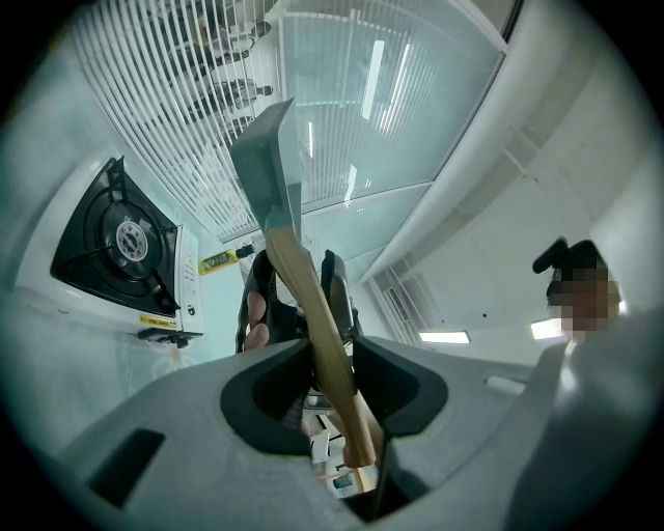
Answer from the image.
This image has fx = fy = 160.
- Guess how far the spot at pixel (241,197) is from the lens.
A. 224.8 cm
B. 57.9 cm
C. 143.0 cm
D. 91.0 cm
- B.
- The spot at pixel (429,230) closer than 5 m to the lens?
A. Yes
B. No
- A.
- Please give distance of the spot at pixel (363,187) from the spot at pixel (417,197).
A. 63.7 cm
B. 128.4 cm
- A.
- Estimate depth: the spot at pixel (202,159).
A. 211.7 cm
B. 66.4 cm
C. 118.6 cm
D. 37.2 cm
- D.
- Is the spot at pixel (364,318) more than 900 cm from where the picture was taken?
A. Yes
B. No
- B.
